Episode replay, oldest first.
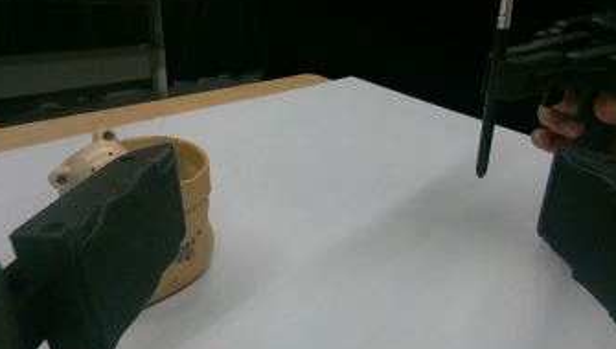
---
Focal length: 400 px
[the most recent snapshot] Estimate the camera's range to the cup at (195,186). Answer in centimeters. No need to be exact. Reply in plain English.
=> About 23 cm from the camera.
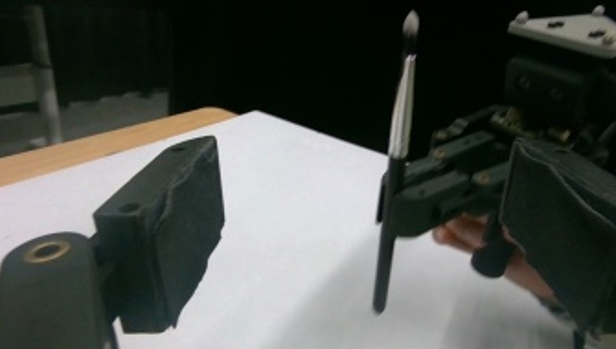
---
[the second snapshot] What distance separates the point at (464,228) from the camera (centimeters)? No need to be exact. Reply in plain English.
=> 25 cm.
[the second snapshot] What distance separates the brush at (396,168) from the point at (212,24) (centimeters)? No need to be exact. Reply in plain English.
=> They're about 141 cm apart.
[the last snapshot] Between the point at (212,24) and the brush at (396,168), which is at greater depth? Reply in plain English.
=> The point at (212,24) is more distant.
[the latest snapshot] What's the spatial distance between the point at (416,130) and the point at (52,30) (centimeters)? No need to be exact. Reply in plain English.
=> roughly 191 cm
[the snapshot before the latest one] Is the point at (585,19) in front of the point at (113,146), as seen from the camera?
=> Nope
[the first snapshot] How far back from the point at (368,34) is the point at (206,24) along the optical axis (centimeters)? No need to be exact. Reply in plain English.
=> 112 cm.
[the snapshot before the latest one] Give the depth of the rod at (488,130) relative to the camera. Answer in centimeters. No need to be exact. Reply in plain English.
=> I'd estimate 25 cm.
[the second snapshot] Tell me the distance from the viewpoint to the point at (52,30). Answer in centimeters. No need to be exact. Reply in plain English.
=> The point at (52,30) sits about 204 cm away.
